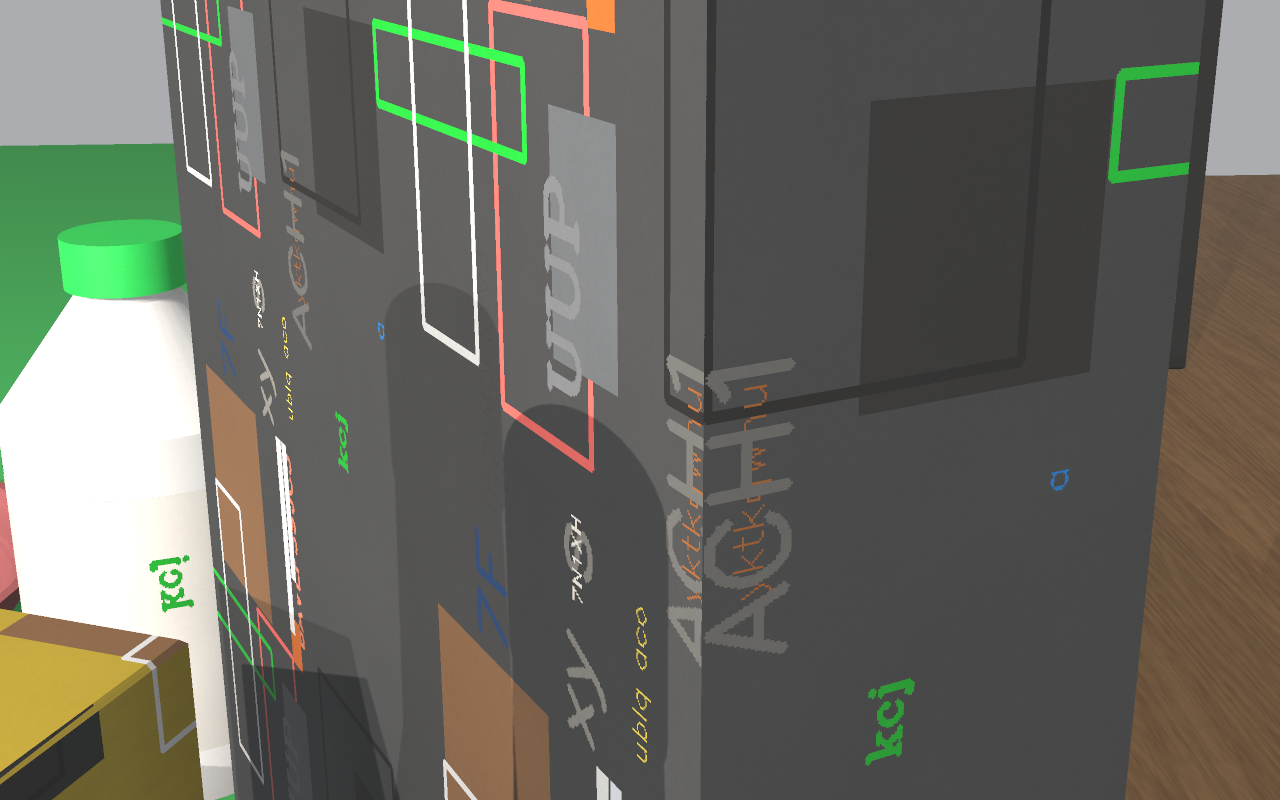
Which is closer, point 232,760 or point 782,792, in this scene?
point 782,792

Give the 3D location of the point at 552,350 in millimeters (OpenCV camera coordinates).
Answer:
(-9, -5, 168)

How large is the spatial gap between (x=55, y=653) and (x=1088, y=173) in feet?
0.470

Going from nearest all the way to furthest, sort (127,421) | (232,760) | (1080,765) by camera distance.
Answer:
(1080,765), (232,760), (127,421)

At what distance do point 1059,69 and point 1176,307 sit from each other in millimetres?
3029

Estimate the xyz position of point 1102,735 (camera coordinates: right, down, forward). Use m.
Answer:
(0.050, 0.036, 0.179)

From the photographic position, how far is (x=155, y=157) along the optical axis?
131.6 cm

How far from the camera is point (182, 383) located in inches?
16.01

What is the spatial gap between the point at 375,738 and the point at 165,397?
0.591ft

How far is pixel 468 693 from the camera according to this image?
0.681 ft

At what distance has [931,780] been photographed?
16.8 centimetres

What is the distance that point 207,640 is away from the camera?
16.52 inches

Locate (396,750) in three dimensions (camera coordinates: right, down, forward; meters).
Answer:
(-0.035, 0.050, 0.239)

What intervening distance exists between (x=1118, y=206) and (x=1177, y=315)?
3025 millimetres

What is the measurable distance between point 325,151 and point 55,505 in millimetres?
212

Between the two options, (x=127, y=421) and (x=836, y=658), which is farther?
(x=127, y=421)

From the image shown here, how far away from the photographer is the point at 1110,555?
171 millimetres

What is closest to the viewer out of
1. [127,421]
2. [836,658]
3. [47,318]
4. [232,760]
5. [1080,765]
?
[836,658]

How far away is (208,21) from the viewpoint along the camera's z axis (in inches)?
10.62

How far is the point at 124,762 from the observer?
0.689 feet

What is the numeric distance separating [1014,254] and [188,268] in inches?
7.76

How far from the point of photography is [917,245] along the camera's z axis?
148 millimetres
